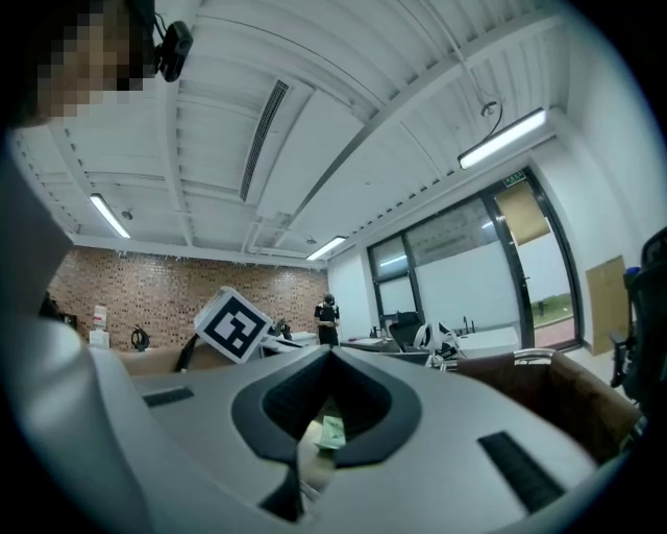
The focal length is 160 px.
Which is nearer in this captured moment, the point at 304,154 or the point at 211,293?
the point at 304,154

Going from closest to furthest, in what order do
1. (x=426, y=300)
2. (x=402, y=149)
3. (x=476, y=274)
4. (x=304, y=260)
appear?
(x=402, y=149), (x=476, y=274), (x=426, y=300), (x=304, y=260)

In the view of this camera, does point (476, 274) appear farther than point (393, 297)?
No

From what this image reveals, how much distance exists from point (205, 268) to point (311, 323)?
2.719 metres

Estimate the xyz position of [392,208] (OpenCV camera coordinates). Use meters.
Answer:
(1.132, -1.118, 2.883)

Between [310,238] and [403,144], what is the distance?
2130mm

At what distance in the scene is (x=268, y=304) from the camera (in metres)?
3.347

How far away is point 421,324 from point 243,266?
358.8cm

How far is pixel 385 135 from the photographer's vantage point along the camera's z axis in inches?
57.72

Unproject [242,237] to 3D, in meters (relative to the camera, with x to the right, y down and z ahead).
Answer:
(-1.977, -0.597, 3.069)

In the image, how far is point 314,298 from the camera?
399.6 cm

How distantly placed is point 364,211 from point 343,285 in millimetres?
1804

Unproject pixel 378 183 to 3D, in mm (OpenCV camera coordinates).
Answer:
(684, -1269, 2227)

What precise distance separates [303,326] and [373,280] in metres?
1.986

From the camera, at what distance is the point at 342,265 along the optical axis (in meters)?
3.917

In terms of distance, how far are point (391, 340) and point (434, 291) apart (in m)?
1.331

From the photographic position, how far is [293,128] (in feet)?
3.326

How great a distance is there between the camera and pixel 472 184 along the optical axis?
1993 mm

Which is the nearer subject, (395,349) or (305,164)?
(305,164)

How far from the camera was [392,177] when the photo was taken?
214.4 centimetres

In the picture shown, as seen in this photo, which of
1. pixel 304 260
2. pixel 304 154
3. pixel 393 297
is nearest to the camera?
pixel 304 154

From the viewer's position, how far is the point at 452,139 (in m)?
1.443

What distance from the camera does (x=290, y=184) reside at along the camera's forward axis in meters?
1.600
